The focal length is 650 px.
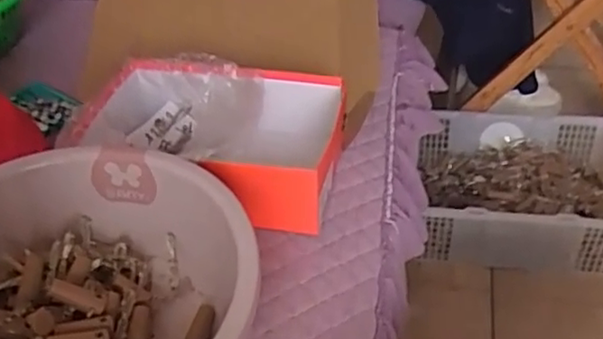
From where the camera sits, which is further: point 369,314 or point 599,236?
point 599,236

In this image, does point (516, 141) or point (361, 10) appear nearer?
point (361, 10)

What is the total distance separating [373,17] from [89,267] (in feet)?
1.951

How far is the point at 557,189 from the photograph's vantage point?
1269 mm

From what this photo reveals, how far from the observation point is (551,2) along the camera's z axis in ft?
4.077

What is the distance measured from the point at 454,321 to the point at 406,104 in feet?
1.429

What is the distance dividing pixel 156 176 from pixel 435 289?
2.374ft

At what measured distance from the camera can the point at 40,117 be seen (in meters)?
0.941

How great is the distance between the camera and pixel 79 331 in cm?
55.9

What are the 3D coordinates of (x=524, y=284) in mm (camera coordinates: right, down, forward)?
(418, 215, 1218)

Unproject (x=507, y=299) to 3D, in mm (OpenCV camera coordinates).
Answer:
(380, 240, 1197)

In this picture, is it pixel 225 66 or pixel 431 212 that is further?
pixel 431 212

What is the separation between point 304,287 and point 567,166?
0.837 m

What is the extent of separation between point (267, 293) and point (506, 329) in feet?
2.088

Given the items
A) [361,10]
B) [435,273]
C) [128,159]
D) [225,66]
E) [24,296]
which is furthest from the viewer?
[435,273]

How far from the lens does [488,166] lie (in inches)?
52.25

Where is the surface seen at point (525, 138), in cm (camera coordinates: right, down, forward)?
(47.9, -6.6, 137.7)

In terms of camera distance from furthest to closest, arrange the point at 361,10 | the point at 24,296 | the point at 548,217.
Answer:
the point at 548,217 → the point at 361,10 → the point at 24,296

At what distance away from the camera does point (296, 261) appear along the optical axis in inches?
28.38

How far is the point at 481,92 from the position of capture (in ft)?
4.779

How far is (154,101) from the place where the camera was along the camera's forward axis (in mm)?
880

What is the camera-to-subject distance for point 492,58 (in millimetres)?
1491

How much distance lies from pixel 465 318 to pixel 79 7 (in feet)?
3.016
